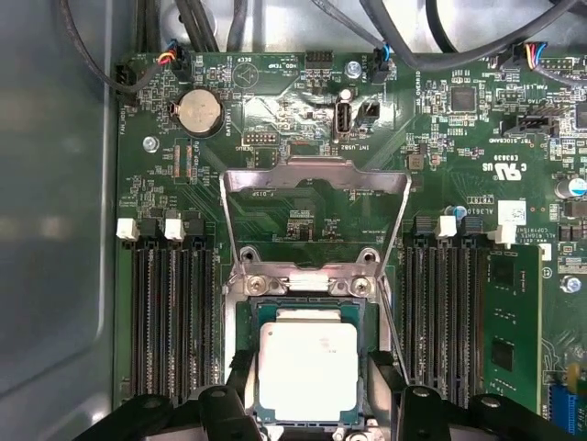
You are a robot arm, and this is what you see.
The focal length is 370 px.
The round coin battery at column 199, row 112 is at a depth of 16.4 cm.
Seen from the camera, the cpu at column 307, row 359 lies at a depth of 15.5 cm.
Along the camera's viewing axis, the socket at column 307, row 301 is 16.3 cm out.
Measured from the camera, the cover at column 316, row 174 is 16.6 cm away.
